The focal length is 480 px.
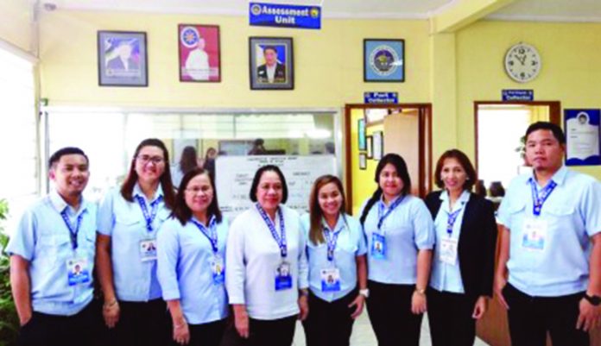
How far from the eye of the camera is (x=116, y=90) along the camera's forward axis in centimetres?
429

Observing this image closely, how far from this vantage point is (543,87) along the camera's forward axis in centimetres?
482

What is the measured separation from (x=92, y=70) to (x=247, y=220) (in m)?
2.83

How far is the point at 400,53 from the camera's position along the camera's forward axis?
15.2ft

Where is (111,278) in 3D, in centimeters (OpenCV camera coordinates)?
(-86, 48, 217)

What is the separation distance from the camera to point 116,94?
169 inches

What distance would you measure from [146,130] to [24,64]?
1102 millimetres

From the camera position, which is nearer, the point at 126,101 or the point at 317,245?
the point at 317,245

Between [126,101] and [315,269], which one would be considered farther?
[126,101]

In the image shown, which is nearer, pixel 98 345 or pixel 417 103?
pixel 98 345

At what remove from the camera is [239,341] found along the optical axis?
2172 mm

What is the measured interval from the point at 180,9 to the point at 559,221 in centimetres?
358

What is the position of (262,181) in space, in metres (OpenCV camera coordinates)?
(-0.18, 0.04, 2.26)

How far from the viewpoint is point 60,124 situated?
4.25m

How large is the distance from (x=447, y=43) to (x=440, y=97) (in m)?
0.53

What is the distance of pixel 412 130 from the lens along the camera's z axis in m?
4.96

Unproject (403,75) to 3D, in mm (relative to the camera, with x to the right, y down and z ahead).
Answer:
(1003, -948, 4648)

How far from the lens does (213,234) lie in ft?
7.22

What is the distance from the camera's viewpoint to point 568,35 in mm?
4855

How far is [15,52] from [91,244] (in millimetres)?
2359

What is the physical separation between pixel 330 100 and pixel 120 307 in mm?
2946
